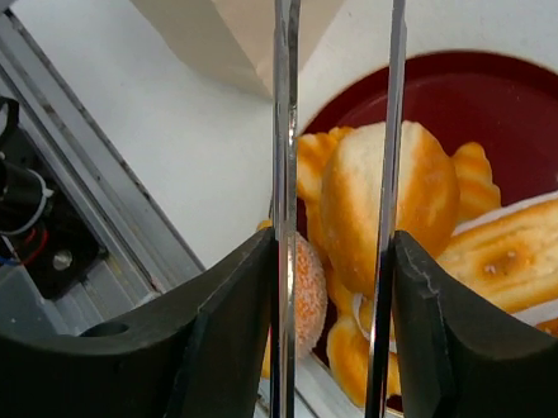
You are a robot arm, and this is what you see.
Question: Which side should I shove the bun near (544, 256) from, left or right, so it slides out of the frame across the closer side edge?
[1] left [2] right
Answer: 1

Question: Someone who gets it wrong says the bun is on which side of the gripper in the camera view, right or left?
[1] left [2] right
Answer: 1

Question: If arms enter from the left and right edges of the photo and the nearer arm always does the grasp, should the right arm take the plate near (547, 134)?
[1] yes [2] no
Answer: 1

